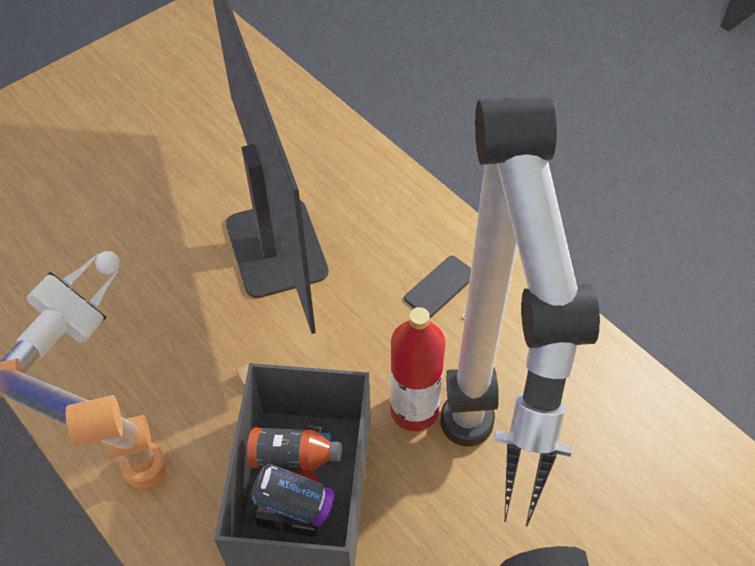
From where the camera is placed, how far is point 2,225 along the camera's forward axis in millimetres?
1913

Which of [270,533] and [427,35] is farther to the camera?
[427,35]

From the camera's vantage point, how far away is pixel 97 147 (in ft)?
6.689

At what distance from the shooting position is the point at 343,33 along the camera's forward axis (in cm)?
336.7

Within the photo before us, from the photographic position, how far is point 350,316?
1.777 meters

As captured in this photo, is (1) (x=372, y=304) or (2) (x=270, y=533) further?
(1) (x=372, y=304)

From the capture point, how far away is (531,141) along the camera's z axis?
1001 mm

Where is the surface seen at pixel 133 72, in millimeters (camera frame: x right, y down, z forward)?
(-578, -500, 2178)

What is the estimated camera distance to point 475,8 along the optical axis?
11.285ft

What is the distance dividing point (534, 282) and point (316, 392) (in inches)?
24.07

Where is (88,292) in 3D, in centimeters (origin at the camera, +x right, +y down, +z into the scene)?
(-57.1, 2.0, 181.4)

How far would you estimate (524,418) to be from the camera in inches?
44.14

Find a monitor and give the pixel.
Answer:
[267, 190]

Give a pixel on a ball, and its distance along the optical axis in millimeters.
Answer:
(108, 262), 1664 millimeters

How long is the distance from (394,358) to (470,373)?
0.409ft

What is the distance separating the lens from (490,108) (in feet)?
3.289

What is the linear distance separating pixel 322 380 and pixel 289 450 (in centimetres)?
15.0

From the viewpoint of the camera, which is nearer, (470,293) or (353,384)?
(470,293)

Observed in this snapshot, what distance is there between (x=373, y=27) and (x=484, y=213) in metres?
2.414
